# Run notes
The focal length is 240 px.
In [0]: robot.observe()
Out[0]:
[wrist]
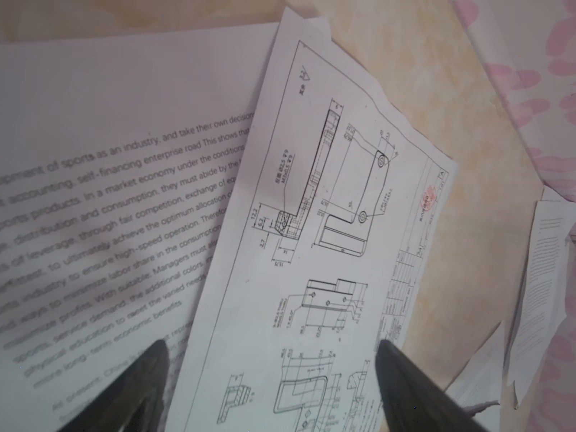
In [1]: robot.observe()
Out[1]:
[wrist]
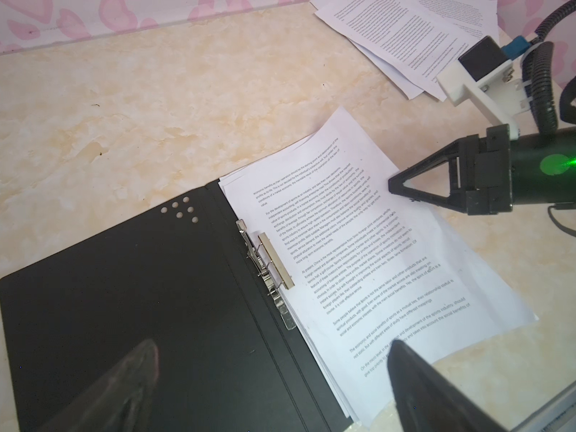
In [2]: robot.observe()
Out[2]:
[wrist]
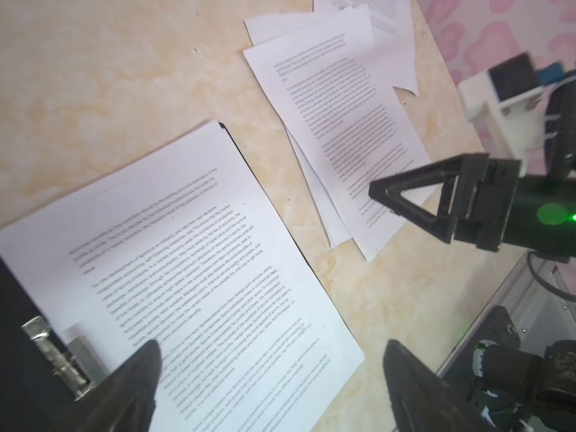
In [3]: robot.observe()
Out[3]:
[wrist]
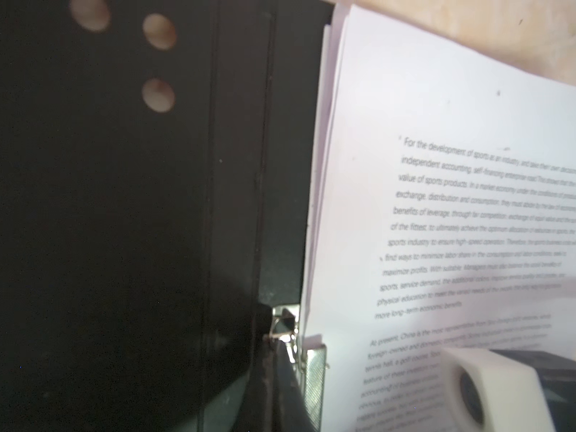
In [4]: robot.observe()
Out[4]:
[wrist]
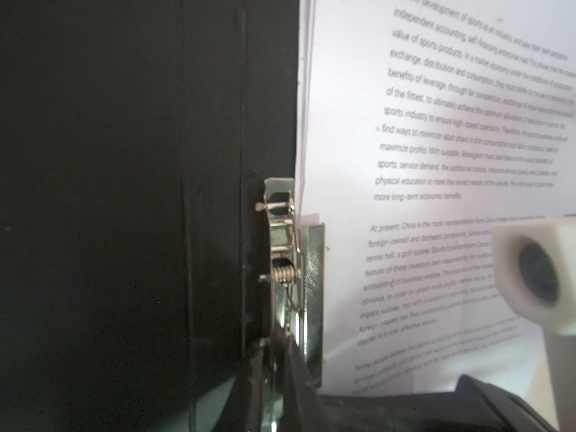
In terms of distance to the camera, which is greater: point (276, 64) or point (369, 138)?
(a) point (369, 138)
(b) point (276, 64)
a
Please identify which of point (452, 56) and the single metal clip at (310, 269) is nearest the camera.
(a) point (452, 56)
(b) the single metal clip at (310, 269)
b
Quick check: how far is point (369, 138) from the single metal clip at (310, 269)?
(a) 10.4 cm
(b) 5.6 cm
b
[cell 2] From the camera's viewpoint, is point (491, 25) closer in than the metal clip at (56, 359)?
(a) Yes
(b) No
b
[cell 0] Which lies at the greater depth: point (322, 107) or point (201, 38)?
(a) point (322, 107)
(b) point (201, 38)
a
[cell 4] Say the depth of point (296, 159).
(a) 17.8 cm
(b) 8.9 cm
b
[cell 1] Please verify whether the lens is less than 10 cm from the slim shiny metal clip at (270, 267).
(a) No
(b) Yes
a
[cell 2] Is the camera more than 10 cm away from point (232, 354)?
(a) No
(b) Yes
b
